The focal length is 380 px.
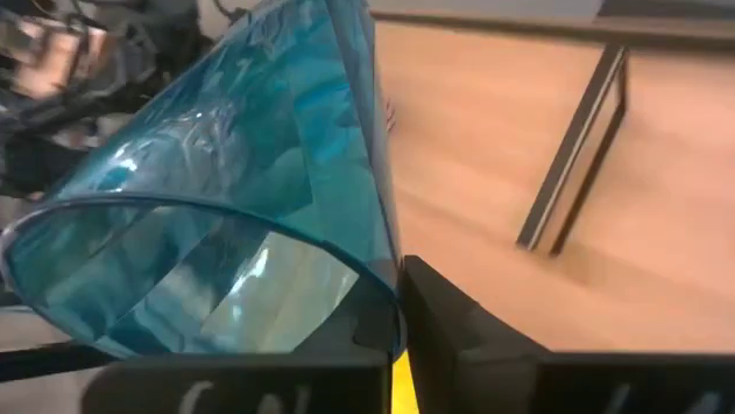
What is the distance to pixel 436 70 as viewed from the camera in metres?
0.448

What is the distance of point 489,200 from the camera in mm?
389

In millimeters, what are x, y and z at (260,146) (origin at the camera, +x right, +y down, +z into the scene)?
(-26, -15, 94)

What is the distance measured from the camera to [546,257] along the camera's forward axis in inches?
19.17

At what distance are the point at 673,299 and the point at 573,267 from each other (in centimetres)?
10.1

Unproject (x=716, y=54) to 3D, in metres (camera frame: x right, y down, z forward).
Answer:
(0.393, -0.171, 0.423)

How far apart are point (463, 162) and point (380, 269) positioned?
345 millimetres

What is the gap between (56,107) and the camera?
48.4 centimetres

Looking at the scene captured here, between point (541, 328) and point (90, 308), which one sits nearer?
point (90, 308)

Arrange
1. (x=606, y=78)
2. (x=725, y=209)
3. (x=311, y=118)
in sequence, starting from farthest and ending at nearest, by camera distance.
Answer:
(x=725, y=209) → (x=606, y=78) → (x=311, y=118)

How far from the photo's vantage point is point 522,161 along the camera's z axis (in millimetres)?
377

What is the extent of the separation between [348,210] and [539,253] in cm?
46.3

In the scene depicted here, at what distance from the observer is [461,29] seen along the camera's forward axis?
0.441m

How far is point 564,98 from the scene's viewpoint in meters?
0.363

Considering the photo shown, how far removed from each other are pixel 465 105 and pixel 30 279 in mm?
399

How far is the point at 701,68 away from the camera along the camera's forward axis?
1.409ft

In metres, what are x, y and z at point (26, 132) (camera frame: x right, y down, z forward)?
(-0.441, -0.096, 0.487)

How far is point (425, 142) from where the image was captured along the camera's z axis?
17.41 inches

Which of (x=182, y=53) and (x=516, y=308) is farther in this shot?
(x=516, y=308)

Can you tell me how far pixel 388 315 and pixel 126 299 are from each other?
99mm

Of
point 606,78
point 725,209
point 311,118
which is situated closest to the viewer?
point 311,118

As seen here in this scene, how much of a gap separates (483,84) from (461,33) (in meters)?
0.074
